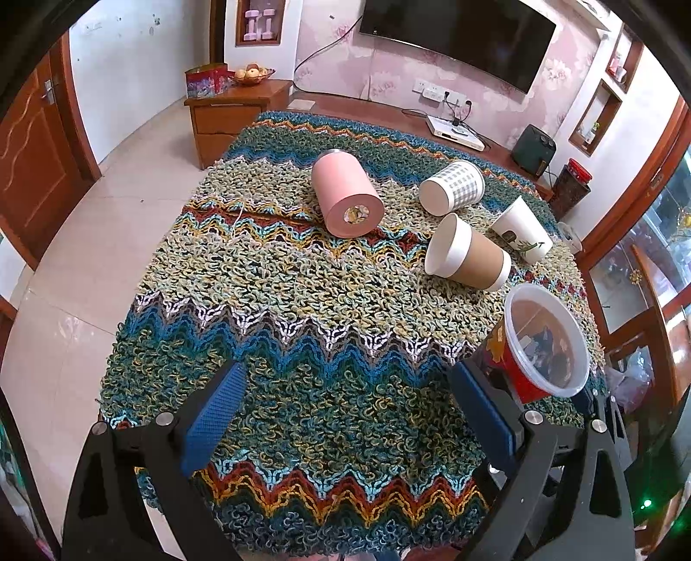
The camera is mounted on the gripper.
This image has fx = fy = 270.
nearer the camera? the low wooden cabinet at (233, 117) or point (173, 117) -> low wooden cabinet at (233, 117)
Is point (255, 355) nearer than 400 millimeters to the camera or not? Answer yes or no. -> yes
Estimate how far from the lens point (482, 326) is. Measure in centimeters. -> 26.6
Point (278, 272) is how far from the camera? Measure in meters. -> 0.263
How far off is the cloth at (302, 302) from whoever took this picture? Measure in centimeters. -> 24.9
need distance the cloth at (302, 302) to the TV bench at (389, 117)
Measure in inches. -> 55.8
